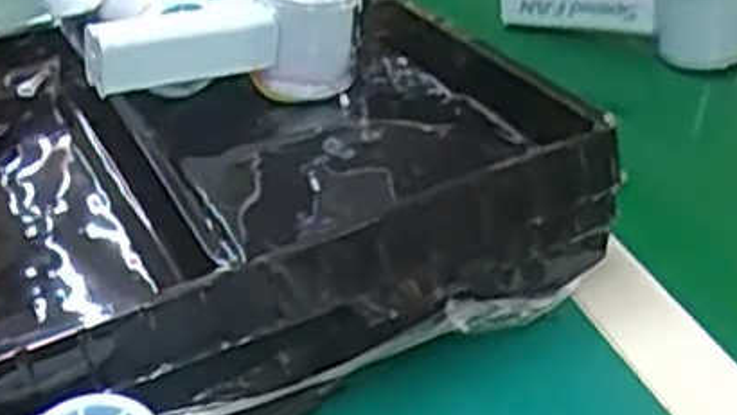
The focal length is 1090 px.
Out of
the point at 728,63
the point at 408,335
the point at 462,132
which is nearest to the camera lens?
the point at 408,335

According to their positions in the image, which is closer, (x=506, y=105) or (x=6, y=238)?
(x=6, y=238)

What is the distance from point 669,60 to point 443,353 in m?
0.300

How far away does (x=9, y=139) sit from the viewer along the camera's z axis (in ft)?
1.887

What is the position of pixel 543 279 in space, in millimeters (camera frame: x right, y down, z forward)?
(80, 33, 511)

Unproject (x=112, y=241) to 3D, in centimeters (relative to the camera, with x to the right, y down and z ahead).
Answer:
(-11.8, 1.6, 49.2)

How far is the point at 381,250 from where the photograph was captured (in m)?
0.453

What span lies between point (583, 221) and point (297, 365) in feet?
0.477

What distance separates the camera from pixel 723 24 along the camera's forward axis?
668 millimetres

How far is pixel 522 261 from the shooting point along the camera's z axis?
0.492 m

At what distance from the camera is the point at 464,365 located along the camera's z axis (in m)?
0.484

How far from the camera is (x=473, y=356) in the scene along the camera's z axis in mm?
487

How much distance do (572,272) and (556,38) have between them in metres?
0.282

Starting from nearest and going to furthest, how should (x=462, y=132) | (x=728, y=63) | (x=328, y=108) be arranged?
(x=462, y=132) → (x=328, y=108) → (x=728, y=63)

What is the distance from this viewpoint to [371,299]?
45.3 cm

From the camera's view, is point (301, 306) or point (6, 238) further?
point (6, 238)

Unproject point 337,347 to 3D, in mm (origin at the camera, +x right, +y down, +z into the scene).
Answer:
(-13, 59, 458)

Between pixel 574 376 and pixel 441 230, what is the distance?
0.292 ft

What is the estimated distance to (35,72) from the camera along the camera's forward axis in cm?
61.7

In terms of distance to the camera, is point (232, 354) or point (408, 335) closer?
point (232, 354)

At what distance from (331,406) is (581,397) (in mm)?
108

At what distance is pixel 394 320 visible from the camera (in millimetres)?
466

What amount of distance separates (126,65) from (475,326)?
0.218 meters
